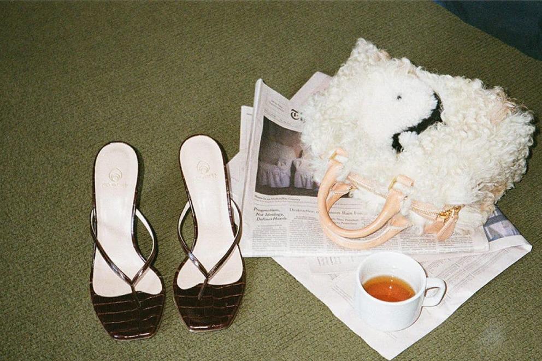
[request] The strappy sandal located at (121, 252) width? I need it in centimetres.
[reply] 7 cm
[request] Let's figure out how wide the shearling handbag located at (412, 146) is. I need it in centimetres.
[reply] 26 cm
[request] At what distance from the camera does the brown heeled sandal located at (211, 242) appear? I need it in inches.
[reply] 41 in
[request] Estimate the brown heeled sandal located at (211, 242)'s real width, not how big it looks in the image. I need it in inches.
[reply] 3 in
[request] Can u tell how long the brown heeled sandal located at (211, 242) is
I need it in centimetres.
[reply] 24 cm
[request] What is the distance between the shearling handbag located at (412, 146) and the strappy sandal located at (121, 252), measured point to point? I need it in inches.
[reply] 15 in
